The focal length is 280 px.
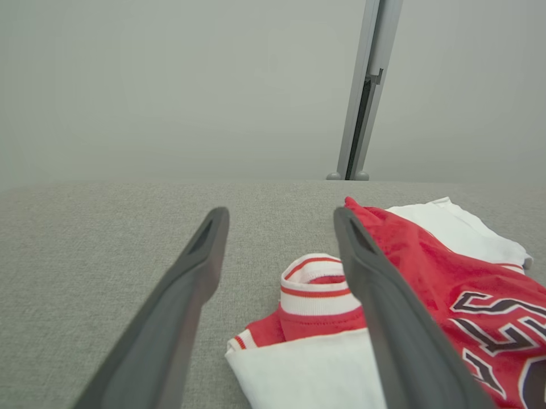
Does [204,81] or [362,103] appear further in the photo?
[362,103]

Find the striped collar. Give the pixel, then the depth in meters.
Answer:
(315, 284), 0.183 meters

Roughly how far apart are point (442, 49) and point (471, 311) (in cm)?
65.2

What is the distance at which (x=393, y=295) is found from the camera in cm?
6.7

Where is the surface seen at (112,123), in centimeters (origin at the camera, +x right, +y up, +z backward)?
(-36.9, 18.6, -64.8)

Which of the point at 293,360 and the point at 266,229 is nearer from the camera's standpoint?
the point at 293,360

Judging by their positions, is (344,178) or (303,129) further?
(344,178)

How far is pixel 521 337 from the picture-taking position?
0.15 metres

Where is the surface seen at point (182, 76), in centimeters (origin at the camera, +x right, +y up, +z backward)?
(-19.5, 27.8, -60.2)

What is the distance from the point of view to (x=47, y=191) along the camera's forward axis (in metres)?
0.39

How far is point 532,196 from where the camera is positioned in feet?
1.32

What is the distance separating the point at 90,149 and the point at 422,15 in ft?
2.68

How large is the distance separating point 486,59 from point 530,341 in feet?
2.37

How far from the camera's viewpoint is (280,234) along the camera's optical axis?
0.955 feet

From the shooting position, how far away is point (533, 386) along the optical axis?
0.492ft

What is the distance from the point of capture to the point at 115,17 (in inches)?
21.21

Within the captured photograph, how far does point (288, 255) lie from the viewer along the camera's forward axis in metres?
0.26

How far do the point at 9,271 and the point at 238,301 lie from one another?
0.20 meters
